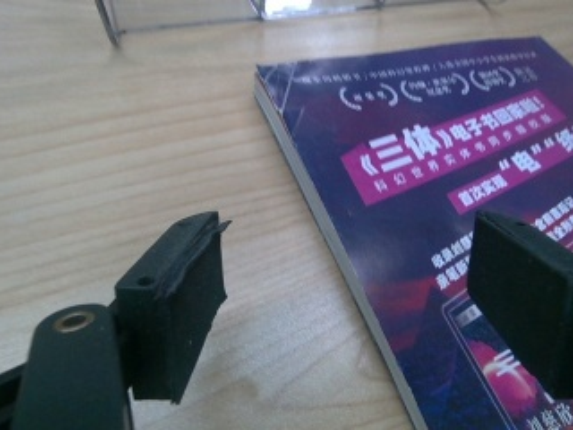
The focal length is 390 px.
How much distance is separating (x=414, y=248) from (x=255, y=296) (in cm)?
5.9

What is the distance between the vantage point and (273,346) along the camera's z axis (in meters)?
0.127

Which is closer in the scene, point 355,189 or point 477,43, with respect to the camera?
point 355,189

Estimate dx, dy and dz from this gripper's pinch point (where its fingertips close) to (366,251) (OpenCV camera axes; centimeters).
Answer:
(1.2, 0.5, 2.1)

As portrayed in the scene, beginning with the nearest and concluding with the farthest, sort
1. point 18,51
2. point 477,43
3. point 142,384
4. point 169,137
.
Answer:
point 142,384, point 169,137, point 18,51, point 477,43

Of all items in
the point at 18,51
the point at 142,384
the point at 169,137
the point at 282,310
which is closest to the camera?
the point at 142,384

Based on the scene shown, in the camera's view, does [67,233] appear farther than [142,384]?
Yes

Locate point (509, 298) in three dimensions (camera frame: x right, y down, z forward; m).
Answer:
(0.046, 0.017, 0.078)

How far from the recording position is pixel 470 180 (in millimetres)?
159

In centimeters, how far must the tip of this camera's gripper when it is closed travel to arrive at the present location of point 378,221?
3.4

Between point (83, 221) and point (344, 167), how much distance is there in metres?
0.100

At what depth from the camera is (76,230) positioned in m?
0.144

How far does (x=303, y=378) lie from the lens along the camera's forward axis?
12.2 centimetres

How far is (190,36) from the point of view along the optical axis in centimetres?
20.9

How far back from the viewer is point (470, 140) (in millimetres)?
173

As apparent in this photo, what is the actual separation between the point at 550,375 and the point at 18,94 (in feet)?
0.702

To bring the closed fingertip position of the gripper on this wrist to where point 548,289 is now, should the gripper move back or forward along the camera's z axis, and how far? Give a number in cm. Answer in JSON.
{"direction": "back", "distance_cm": 4.6}

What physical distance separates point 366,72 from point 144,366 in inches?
6.49

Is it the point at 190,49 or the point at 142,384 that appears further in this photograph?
the point at 190,49

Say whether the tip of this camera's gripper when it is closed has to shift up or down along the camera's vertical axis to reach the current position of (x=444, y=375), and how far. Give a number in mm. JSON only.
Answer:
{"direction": "down", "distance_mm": 41}

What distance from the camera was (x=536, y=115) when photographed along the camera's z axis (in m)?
0.187

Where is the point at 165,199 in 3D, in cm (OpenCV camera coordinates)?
(-4.7, -0.6, 15.3)

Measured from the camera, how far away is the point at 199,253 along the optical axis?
0.257 feet

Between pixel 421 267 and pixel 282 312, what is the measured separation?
51 mm

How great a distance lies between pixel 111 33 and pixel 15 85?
50 mm

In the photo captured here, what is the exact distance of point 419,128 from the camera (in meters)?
0.172

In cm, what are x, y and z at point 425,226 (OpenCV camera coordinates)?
(5.2, 0.4, 14.3)
